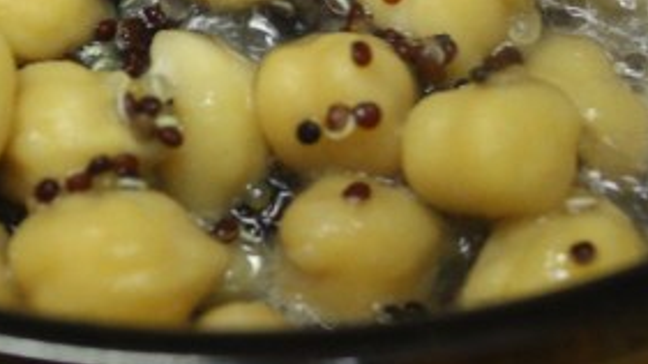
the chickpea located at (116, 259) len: 14 mm
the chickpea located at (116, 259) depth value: 173 mm
